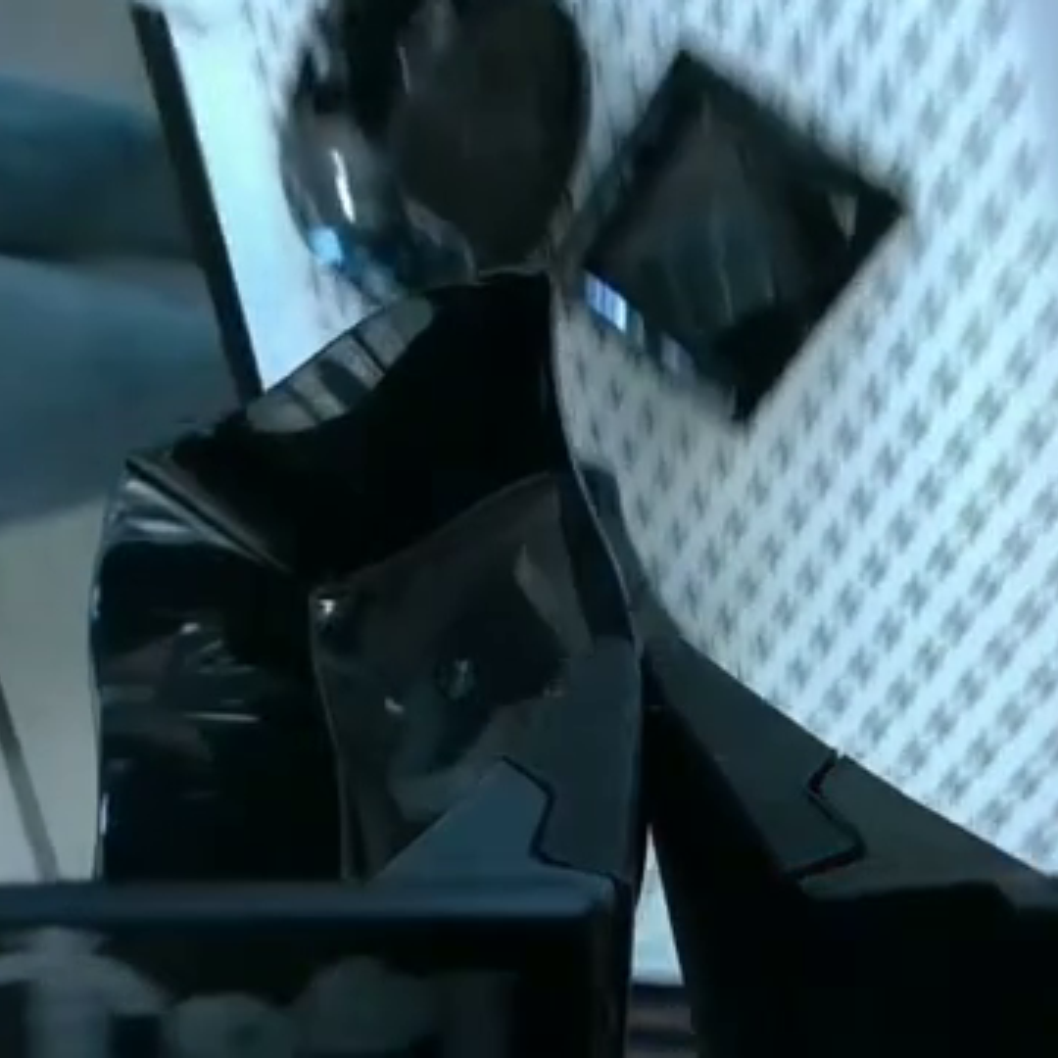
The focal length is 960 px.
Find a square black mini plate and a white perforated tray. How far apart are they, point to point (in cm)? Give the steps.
Square black mini plate: at (733, 224), depth ≈ 22.4 cm
White perforated tray: at (930, 548), depth ≈ 22.5 cm
Gap in the image plane ≈ 8.9 cm
Depth gap = 22.5 - 22.4 = 0.1 cm
Total distance = √(gap in the image plane² + depth gap²) = √(8.9² + 0.1²) = 8.9 cm
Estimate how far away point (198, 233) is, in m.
0.300
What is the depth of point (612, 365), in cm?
25.4
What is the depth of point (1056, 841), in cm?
22.3
